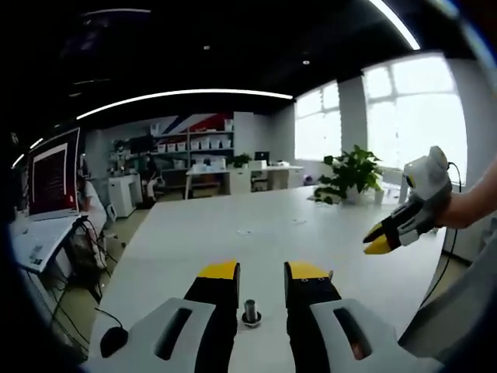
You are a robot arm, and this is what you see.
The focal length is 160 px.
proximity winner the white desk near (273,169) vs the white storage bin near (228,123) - the white desk
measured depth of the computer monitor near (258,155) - 3.993 metres
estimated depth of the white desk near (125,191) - 2.619 metres
